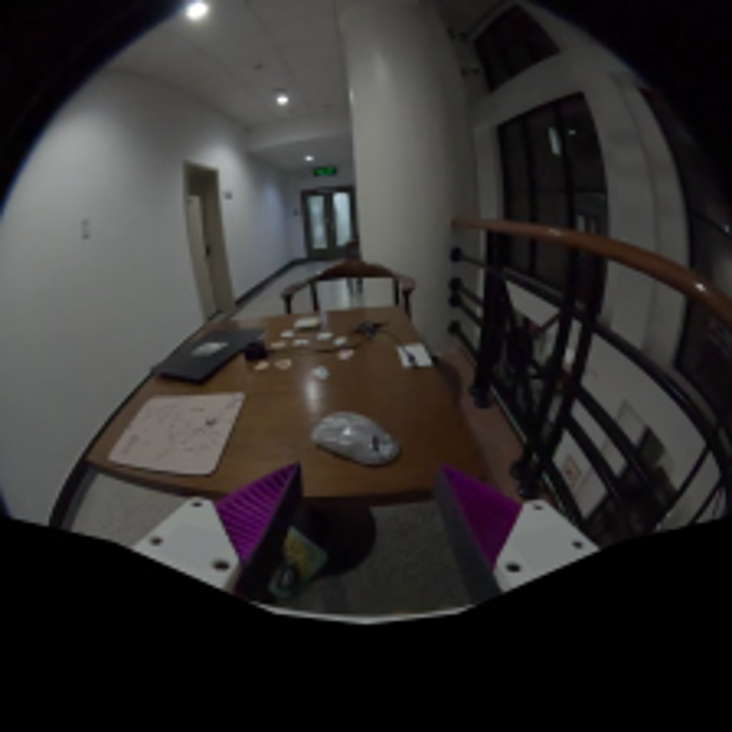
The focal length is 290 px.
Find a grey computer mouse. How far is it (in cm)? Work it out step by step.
Location: (354, 436)
Edges: (348, 459), (365, 416)
Apparent size = sqrt((365 - 348)^2 + (459 - 416)^2) = 46 px
Real size ≈ 6.4 cm
Depth = focal length * real size / apparent size = 290 * 6.4 / 46 = 40.3 cm
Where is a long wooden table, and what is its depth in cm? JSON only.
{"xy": [246, 377], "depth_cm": 58.6}
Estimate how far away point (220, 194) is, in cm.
295.8
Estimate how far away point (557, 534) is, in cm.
7.1
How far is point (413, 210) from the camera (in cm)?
151.5
